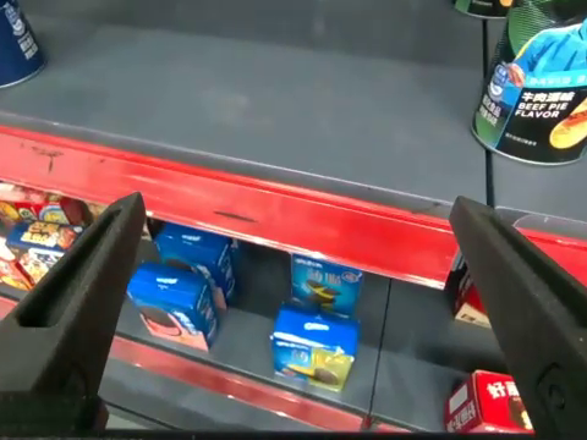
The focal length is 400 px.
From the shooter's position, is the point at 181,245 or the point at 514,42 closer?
the point at 514,42

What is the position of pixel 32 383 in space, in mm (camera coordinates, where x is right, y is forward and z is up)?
(-42, 62, -27)

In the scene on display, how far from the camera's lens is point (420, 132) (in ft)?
0.82

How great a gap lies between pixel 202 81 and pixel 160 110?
0.140 feet

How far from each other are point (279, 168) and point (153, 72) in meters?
0.15

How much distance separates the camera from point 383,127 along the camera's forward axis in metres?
0.25

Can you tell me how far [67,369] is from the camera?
72mm

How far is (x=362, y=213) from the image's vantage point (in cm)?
22.2

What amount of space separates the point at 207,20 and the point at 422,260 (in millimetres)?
283

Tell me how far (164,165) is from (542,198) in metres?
0.21

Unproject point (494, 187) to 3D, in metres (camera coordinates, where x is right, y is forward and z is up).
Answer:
(0.108, 0.220, 0.017)

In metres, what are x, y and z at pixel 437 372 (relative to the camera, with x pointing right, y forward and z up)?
(0.200, 0.569, -0.214)

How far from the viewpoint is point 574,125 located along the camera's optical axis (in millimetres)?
209

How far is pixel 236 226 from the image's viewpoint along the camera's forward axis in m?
0.25

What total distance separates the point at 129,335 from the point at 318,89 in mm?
474

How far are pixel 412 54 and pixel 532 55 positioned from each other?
5.16 inches

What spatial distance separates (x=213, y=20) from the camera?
35.5cm

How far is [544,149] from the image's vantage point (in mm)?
221

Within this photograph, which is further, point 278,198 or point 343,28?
point 343,28

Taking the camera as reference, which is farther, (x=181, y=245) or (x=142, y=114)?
(x=181, y=245)

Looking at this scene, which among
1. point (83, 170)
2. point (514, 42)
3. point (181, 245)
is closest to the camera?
point (514, 42)

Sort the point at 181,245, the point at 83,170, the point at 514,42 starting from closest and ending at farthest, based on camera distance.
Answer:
the point at 514,42
the point at 83,170
the point at 181,245

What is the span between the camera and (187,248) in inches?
20.79
